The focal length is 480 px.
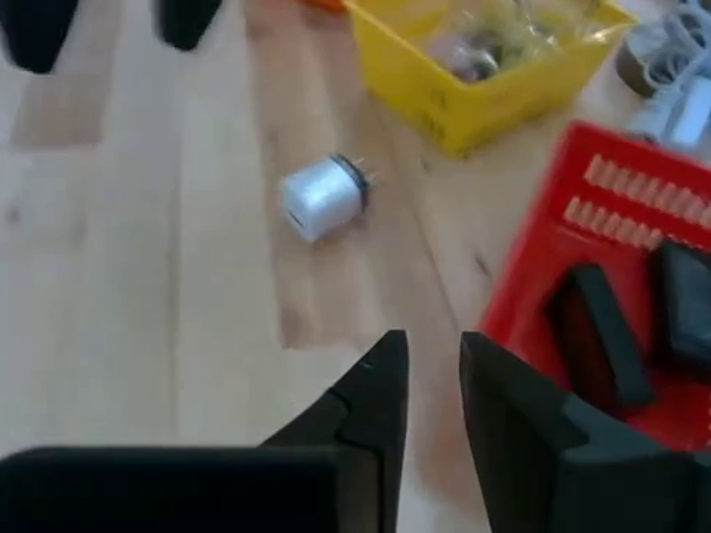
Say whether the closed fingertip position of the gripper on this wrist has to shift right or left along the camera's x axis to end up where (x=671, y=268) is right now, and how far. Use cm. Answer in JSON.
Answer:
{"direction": "right", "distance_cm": 11.9}

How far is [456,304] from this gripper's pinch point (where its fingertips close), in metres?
0.120

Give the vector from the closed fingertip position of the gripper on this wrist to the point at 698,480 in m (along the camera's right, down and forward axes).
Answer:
(0.007, -0.003, -0.075)

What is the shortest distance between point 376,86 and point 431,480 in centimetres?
23.5

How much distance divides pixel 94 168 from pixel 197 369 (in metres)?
0.140

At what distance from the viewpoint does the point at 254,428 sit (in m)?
0.187

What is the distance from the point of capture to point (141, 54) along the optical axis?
0.337 m

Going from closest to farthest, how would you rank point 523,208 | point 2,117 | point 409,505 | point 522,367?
point 522,367 → point 409,505 → point 523,208 → point 2,117

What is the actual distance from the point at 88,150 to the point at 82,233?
62 millimetres

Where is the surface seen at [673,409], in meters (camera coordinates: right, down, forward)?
(0.133, 0.060, 0.190)

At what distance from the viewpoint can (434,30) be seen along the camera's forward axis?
314 millimetres

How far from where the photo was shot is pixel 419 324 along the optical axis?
217 millimetres

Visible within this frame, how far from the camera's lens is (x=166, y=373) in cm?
19.9

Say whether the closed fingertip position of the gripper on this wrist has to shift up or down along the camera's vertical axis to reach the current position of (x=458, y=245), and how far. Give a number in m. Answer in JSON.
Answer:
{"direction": "up", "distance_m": 0.030}

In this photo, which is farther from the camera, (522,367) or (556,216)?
(556,216)

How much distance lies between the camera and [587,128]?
0.215 meters

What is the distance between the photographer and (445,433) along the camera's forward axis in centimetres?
18.8

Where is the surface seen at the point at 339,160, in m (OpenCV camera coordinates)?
(-0.007, -0.052, 0.238)

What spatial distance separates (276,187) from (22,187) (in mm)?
128

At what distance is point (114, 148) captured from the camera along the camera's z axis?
0.915 ft

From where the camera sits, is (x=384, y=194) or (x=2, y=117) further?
(x=2, y=117)

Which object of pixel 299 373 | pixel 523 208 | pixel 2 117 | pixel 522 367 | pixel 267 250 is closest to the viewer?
pixel 522 367

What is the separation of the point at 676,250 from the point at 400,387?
0.186 m

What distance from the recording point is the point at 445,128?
0.269 m

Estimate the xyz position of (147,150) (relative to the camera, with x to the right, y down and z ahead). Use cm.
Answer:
(-11.7, -6.6, 27.9)

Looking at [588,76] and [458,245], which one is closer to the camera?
[458,245]

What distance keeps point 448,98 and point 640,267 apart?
0.128 metres
